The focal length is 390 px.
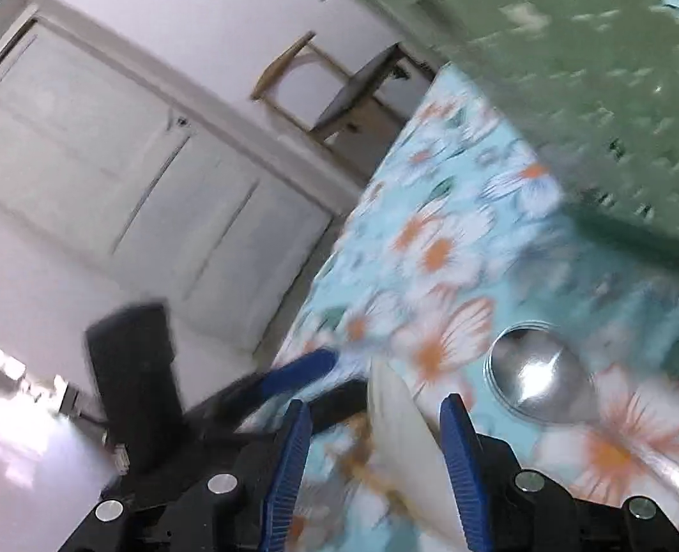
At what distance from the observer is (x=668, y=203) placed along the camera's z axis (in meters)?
0.109

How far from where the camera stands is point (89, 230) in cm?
147.9

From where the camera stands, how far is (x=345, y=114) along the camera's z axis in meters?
1.290

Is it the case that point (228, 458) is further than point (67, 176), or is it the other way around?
point (67, 176)

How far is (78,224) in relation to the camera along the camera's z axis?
1.455 meters

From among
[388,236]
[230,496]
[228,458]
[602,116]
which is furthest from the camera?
[388,236]

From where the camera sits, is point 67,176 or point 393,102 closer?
point 67,176

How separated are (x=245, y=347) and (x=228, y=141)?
982mm

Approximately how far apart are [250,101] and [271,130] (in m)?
0.156

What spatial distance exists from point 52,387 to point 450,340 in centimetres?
326.4

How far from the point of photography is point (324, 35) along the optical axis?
1.576 m

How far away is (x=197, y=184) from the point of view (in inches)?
66.64

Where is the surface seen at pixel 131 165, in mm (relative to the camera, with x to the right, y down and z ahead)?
(-933, -512, 1546)

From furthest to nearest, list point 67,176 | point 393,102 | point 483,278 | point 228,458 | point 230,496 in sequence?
point 393,102 → point 67,176 → point 483,278 → point 228,458 → point 230,496

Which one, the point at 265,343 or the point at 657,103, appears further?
the point at 265,343

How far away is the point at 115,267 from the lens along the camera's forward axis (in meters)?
1.550

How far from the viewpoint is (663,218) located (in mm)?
120

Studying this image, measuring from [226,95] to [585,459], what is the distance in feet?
5.486

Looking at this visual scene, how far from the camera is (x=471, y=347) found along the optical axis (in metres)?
0.194

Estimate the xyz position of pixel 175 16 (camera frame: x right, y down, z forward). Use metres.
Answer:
(-0.713, -1.119, 1.310)

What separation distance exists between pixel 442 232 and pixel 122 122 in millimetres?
1770

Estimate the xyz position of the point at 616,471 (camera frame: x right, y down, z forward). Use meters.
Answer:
(0.099, 0.068, 0.102)

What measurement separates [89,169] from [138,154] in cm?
24.3
